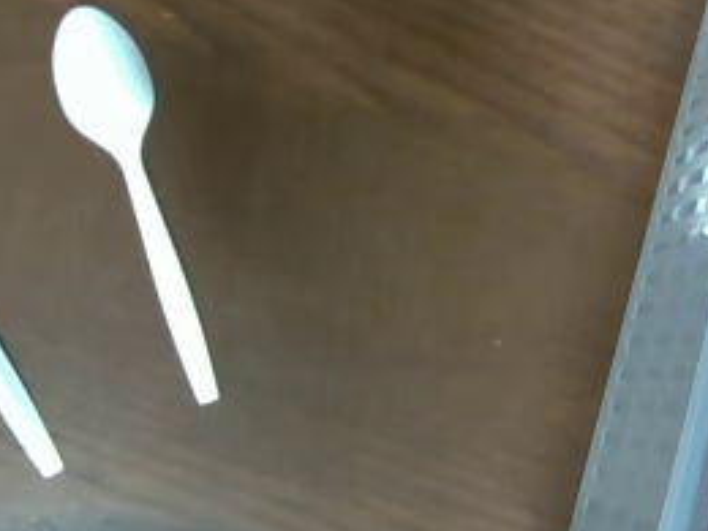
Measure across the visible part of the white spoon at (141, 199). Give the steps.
Actual size ≈ 16.8 cm
Edge pixels: (78, 8), (209, 401)
Size in the image = √((209 − 78)² + (401 − 8)²) = 414 px
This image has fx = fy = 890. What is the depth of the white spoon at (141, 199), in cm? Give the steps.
Distance = focal length × actual size ÷ size in the image = 890 × 16.8 ÷ 414 = 36.1 cm
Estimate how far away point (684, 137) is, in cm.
37.8
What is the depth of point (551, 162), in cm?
38.3
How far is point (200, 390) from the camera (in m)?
0.345
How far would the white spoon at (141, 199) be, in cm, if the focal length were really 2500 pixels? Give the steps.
Distance = focal length × actual size ÷ size in the image = 2500 × 16.8 ÷ 414 = 101.4 cm
